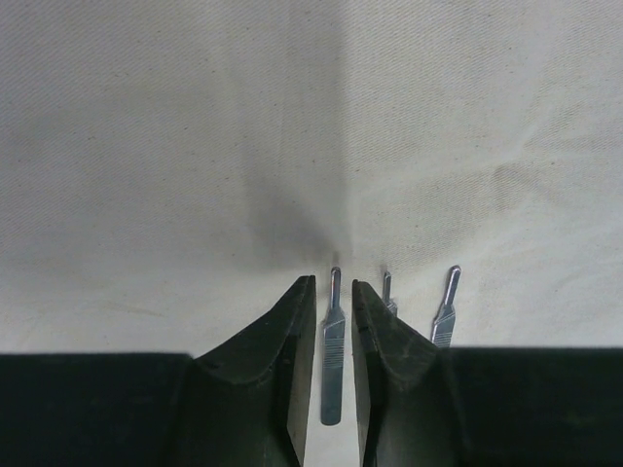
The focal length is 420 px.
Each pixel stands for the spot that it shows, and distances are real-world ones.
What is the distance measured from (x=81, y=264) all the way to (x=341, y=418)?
0.156 metres

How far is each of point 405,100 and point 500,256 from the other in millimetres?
79

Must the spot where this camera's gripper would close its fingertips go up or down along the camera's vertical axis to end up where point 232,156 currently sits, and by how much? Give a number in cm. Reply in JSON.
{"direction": "up", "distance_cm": 4.2}

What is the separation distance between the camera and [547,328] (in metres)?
0.194

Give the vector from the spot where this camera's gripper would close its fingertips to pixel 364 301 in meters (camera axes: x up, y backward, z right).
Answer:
(0.000, 0.034, 0.007)

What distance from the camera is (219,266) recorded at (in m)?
0.153

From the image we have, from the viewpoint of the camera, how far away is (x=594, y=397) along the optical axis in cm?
3.0

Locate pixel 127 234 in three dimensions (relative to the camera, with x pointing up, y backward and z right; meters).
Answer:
(-0.001, -0.142, -0.060)

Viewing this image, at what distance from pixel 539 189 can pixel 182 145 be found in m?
0.119

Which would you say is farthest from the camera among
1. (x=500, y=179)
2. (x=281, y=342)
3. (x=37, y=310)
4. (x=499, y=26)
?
(x=37, y=310)

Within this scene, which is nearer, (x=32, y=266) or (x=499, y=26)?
(x=499, y=26)

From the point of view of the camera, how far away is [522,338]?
19.7cm

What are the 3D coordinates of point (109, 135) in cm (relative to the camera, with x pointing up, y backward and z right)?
(2.7, -12.0, -5.6)

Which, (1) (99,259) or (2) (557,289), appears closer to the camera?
(1) (99,259)

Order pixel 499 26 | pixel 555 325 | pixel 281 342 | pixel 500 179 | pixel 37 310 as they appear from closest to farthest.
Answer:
pixel 281 342 < pixel 499 26 < pixel 500 179 < pixel 37 310 < pixel 555 325

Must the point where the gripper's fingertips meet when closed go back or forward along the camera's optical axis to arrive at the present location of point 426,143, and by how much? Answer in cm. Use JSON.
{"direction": "back", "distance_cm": 2.1}

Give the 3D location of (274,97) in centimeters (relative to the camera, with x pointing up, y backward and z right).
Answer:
(3.7, -11.6, -1.0)

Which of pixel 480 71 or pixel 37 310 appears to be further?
pixel 37 310

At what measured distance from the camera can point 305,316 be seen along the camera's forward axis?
111mm

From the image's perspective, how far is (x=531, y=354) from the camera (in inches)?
1.29

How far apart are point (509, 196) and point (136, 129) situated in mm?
121

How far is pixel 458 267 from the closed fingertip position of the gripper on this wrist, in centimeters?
5.4

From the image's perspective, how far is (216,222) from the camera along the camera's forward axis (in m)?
0.141

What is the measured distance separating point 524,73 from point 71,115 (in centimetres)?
12.5

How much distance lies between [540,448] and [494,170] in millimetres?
122

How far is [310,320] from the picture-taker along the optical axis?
13.1 cm

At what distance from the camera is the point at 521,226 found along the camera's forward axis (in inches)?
6.00
